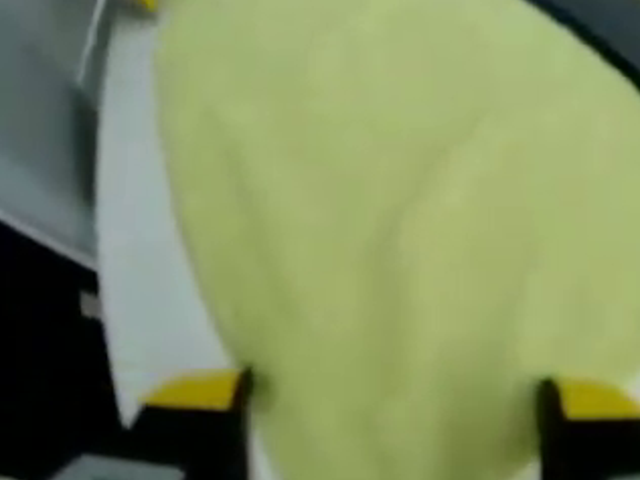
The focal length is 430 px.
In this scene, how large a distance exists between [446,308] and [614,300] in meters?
0.062

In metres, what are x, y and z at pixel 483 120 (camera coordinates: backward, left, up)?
(-0.170, -0.071, 0.051)

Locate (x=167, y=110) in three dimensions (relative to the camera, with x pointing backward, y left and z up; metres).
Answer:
(-0.198, 0.079, 0.062)

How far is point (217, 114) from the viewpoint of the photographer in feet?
0.627

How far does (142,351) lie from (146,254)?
3.9 centimetres

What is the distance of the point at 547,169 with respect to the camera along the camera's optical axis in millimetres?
153

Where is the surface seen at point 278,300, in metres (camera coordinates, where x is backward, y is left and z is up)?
(-0.141, 0.014, -0.020)

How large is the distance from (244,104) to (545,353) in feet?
0.540

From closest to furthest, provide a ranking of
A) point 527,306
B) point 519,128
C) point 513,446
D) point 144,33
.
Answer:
point 513,446, point 527,306, point 519,128, point 144,33

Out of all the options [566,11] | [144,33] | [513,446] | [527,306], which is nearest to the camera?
[513,446]

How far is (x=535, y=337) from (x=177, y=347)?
117mm

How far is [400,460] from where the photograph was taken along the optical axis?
0.110 meters

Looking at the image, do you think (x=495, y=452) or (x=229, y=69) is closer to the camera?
(x=495, y=452)

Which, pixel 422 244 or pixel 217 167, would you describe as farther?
pixel 217 167

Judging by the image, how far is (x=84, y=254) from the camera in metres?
0.179

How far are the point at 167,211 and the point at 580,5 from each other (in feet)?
0.910

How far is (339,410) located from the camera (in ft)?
0.394

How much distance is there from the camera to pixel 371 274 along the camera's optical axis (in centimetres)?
14.1

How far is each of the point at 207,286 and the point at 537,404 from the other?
0.375 feet

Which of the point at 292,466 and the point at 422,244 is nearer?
the point at 292,466

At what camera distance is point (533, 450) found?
0.341ft

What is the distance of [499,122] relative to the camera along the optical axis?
16.9 centimetres

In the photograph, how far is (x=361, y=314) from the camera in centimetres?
13.5
